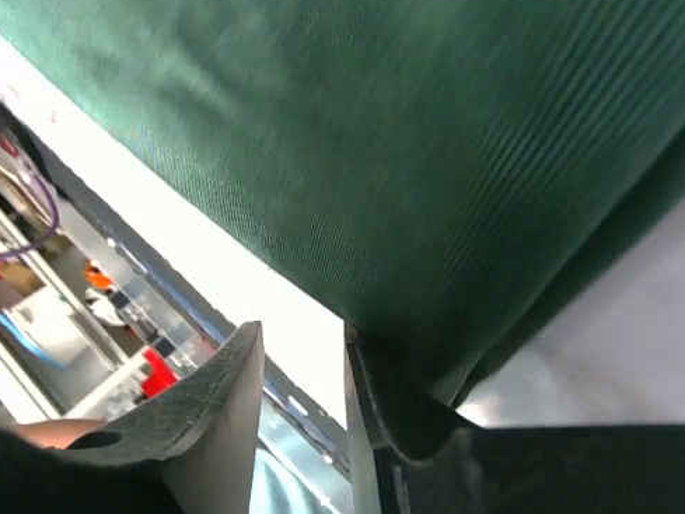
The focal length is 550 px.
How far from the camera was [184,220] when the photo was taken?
0.222 meters

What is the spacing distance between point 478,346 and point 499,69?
58 mm

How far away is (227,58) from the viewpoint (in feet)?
0.318

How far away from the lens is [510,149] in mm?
65

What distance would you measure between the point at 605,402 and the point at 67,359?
96.12 inches

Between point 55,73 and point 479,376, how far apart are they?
153mm

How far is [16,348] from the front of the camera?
216.2 cm

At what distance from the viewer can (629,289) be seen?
2.63 inches

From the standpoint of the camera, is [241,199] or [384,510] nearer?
[384,510]

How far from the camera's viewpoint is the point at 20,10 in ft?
0.505

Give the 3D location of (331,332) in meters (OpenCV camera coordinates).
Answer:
(-0.004, 0.024, 0.176)

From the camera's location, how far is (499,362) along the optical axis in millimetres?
105

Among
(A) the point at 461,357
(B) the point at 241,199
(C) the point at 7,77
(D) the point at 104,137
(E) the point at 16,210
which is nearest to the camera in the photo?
(A) the point at 461,357

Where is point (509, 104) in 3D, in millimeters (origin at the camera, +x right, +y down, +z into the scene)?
(18, -17, 61)

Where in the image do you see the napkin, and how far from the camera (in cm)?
(433, 105), 7.0 cm

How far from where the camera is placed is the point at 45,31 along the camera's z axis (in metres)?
0.151

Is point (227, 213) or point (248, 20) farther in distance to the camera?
point (227, 213)

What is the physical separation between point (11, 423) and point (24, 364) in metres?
0.233
